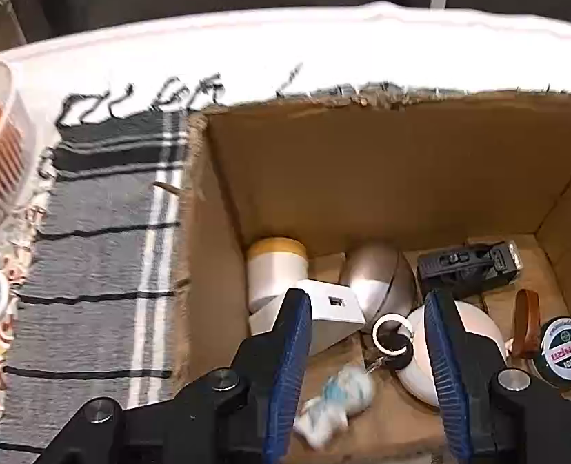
[request] distance from camera to the surface at [275, 11]?
A. 13.0 cm B. 25.4 cm C. 6.7 cm D. 49.6 cm
[reply] D. 49.6 cm
[request] distance from camera to the white bottle seen at [273, 278]?
A. 25.1 cm B. 96.0 cm C. 49.1 cm D. 188.0 cm
[reply] A. 25.1 cm
[request] distance from camera to the open cardboard box seen at [414, 154]?
A. 21.1 cm B. 12.0 cm
[reply] A. 21.1 cm
